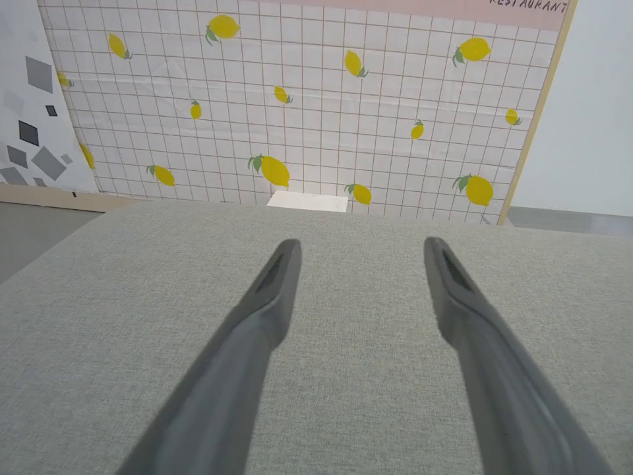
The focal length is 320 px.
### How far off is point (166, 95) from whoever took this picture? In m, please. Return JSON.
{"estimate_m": 0.853}

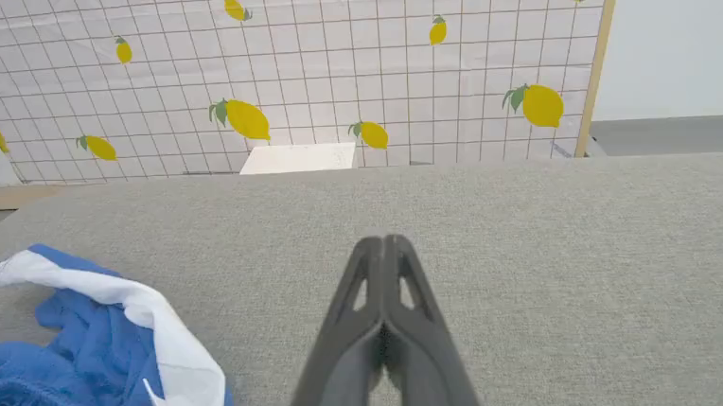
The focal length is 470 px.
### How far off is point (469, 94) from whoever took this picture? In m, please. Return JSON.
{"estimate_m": 0.883}

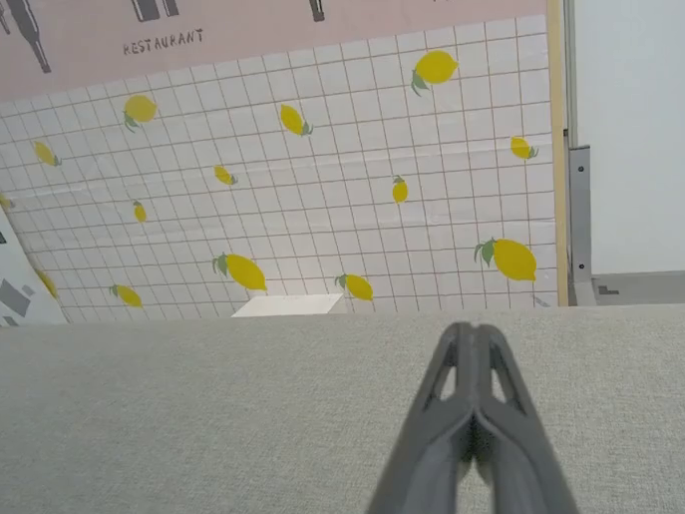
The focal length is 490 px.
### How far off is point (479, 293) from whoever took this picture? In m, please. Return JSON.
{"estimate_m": 0.940}

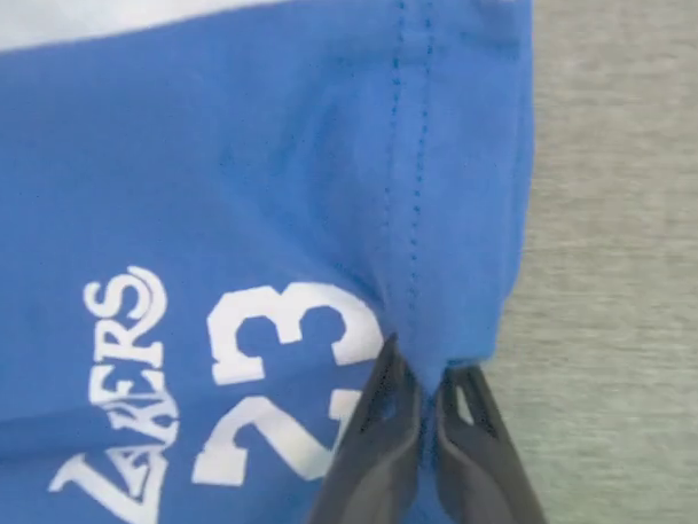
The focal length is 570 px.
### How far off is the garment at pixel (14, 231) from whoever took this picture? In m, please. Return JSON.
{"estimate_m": 0.106}

